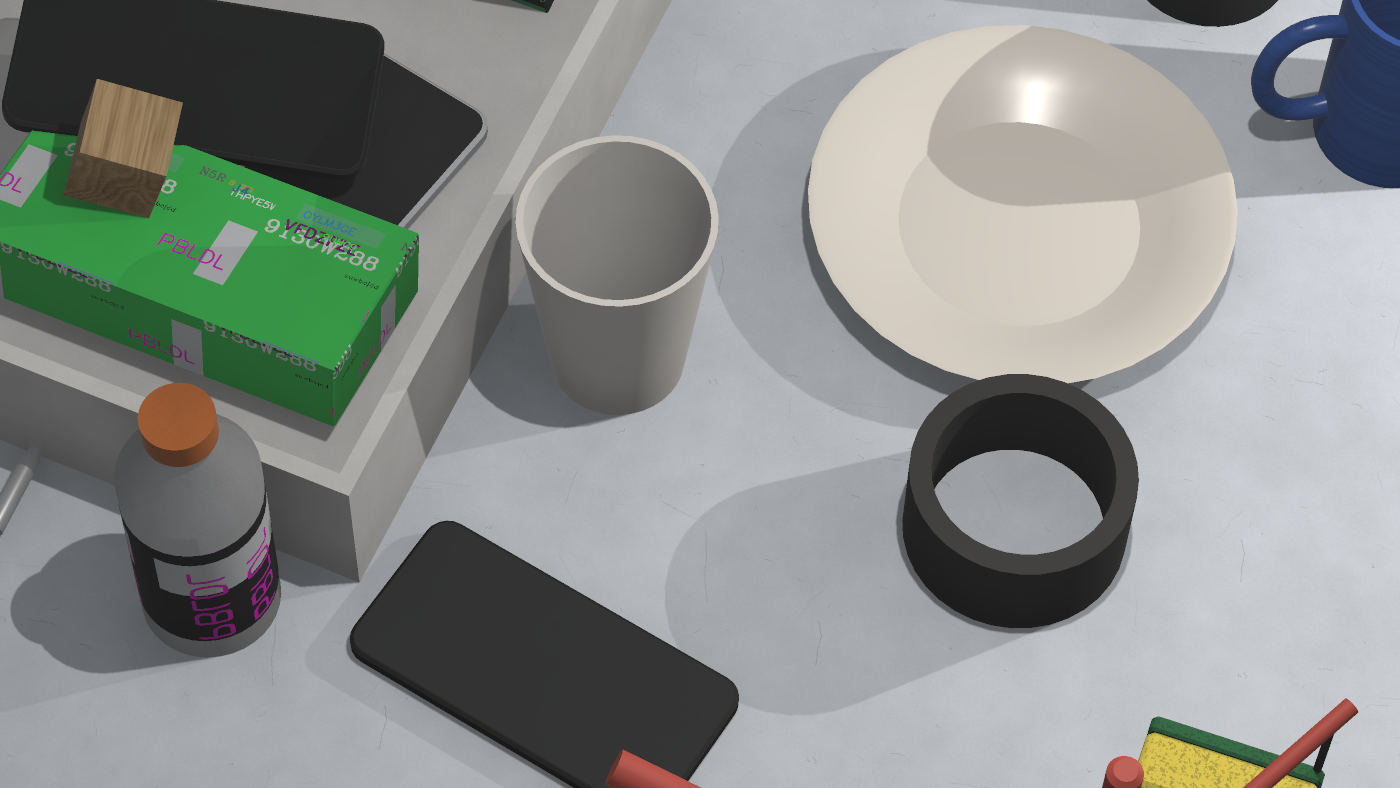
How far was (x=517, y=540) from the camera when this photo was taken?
1.692 metres

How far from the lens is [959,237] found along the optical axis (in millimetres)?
1767

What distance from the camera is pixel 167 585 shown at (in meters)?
1.611

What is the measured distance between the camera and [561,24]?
71.73 inches

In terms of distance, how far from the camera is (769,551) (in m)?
1.692

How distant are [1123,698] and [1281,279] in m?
0.218

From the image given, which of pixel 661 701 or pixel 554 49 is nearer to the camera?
pixel 661 701

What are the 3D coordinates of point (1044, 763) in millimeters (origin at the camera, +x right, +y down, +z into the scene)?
(140, 150, 1644)

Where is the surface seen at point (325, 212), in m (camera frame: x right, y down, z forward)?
(-0.159, -0.077, 1.719)

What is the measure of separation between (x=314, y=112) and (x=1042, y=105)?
1.060 ft

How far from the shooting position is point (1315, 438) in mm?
1723

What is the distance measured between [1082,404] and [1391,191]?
0.208 m

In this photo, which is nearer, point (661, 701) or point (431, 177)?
point (661, 701)

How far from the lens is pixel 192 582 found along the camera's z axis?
1605 mm

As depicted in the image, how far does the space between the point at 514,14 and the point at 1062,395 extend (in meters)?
0.326

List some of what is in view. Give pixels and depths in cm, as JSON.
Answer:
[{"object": "phone", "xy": [538, 663], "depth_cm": 165.5}]

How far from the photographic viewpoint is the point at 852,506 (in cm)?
170.3
